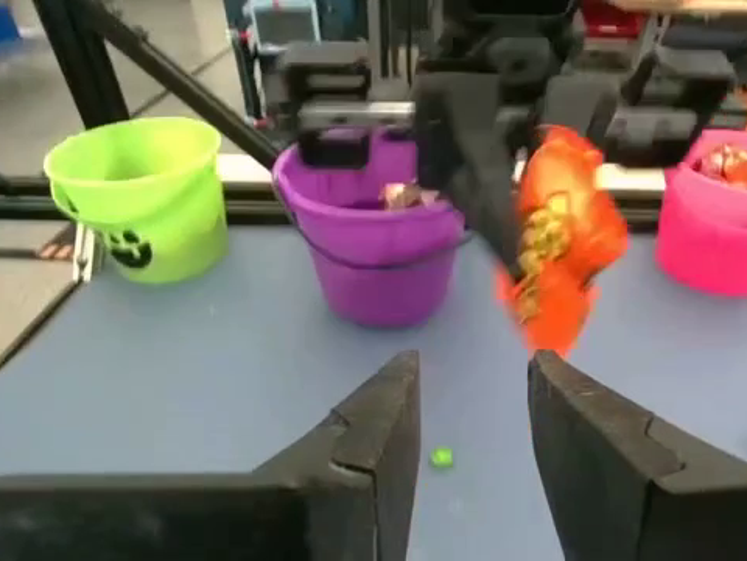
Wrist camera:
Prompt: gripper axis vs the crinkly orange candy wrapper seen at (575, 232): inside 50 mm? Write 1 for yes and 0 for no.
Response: 1

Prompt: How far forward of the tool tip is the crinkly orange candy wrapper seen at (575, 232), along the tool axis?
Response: 4 cm

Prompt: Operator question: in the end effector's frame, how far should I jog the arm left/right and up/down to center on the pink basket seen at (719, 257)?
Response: right 25 cm, down 8 cm

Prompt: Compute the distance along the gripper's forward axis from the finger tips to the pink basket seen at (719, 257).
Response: 34 cm

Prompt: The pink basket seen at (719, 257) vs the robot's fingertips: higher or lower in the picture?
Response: higher

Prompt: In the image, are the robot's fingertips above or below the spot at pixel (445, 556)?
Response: above

